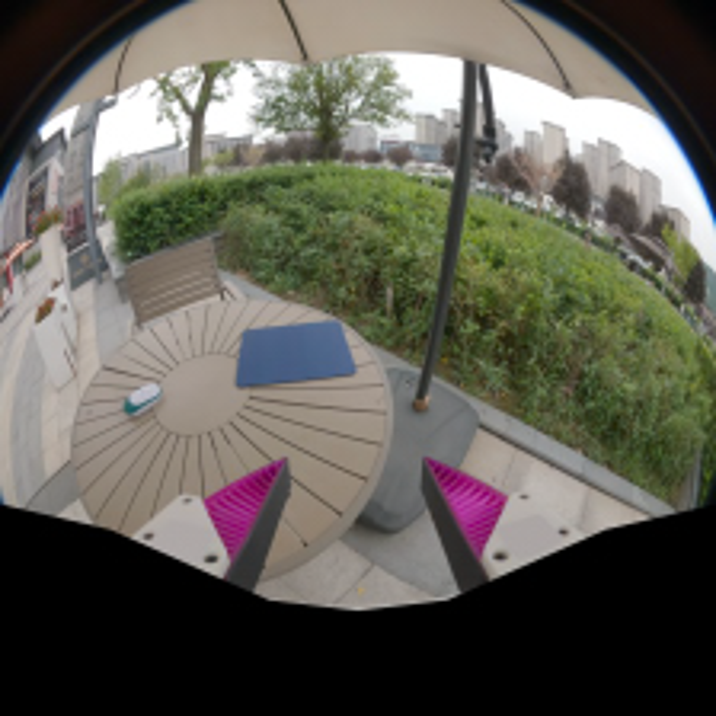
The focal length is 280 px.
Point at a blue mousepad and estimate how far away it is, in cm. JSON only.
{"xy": [295, 353], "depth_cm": 61.5}
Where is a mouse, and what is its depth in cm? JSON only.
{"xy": [142, 397], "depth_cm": 44.0}
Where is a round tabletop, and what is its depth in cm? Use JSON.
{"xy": [193, 449], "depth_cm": 40.4}
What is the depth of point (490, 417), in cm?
141.6
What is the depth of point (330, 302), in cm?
212.7
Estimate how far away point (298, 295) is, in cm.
233.2
